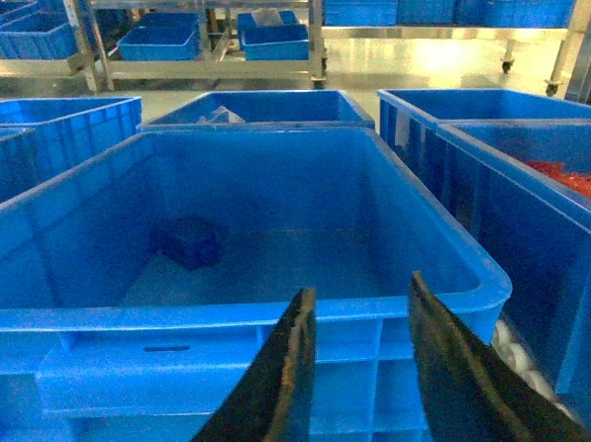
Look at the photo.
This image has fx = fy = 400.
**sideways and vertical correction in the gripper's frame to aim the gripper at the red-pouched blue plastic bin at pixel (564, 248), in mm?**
Move the gripper 173 mm to the right and 107 mm down.

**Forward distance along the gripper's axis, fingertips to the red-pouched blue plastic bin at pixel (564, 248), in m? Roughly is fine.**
Around 0.17 m to go.

